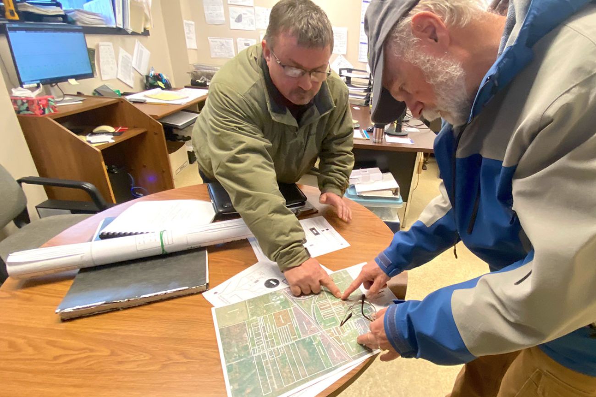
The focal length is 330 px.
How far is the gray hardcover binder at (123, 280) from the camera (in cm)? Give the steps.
Endpoints: (56, 308), (208, 277)
True size ≈ 38.5 cm
Apparent size = √((208 - 56)² + (308 - 277)²) = 155 px
Depth = focal length × true size / apparent size = 330 × 38.5 / 155 = 82.0 cm
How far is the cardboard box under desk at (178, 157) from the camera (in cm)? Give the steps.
Endpoints: (168, 140), (173, 178)
True size ≈ 34.9 cm
Apparent size = √((173 - 168)² + (178 - 140)²) = 38 px
Depth = focal length × true size / apparent size = 330 × 34.9 / 38 = 303.1 cm
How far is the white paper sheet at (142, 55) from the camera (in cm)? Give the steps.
Endpoints: (141, 43), (139, 73)
True size ≈ 28.8 cm
Apparent size = √((141 - 139)² + (73 - 43)²) = 30 px
Depth = focal length × true size / apparent size = 330 × 28.8 / 30 = 316.8 cm
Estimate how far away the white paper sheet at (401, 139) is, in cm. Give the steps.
Endpoints: (384, 139), (413, 141)
True size ≈ 18.2 cm
Apparent size = √((413 - 384)² + (141 - 139)²) = 29 px
Depth = focal length × true size / apparent size = 330 × 18.2 / 29 = 207.1 cm
